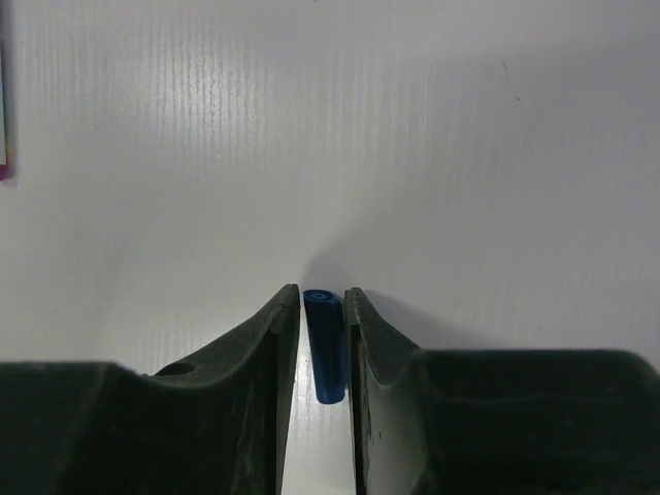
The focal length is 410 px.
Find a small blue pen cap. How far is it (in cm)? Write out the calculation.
Pixel: (328, 344)
Opposite edges: (321, 290), (336, 401)
Span in the image = sqrt((336 - 321)**2 + (401 - 290)**2) = 112 px
Real span ~ 4.2 cm
Depth = focal length * real span / span in the image = 410 * 4.2 / 112 = 15.4 cm
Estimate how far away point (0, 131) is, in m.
0.18
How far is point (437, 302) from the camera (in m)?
0.14
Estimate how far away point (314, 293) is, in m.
0.15
